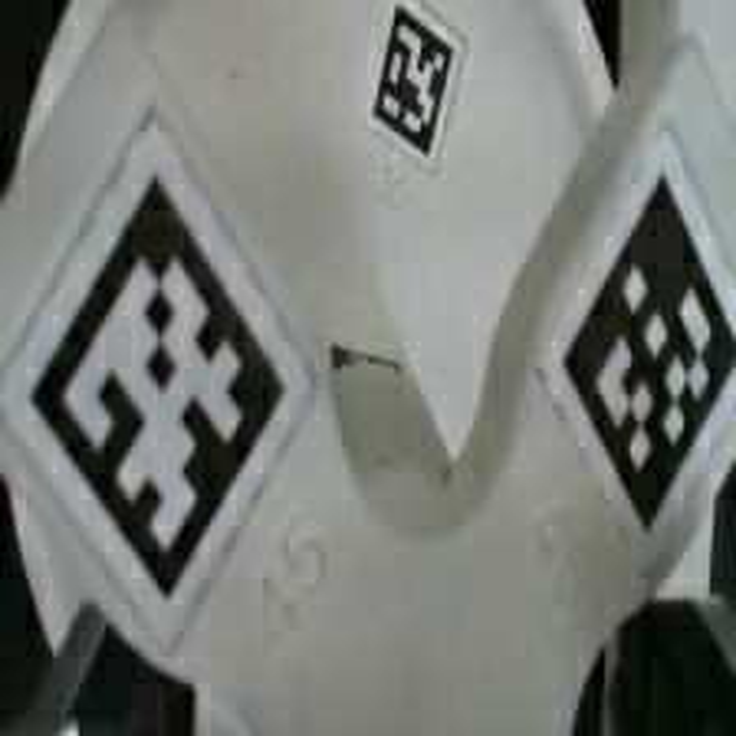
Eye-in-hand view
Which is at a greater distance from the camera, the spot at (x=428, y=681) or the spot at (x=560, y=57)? The spot at (x=560, y=57).
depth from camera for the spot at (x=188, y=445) Approx. 6.1 centimeters.
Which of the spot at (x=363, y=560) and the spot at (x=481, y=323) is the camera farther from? The spot at (x=481, y=323).
